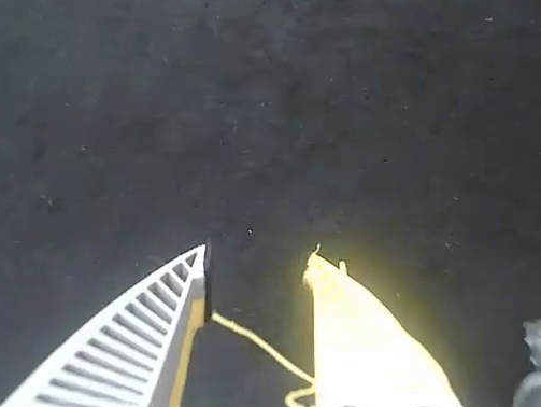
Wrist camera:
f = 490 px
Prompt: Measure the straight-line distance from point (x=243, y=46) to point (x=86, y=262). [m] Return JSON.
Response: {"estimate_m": 0.123}

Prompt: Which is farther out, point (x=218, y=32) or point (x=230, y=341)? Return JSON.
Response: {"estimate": "point (x=218, y=32)"}

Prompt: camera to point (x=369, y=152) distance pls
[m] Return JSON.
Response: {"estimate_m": 0.211}

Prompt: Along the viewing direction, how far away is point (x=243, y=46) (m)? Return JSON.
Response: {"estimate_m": 0.236}

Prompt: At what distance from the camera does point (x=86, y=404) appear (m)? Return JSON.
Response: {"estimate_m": 0.080}

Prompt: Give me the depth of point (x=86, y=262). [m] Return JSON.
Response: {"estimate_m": 0.196}

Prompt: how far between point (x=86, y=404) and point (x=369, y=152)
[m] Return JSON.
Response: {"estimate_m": 0.160}

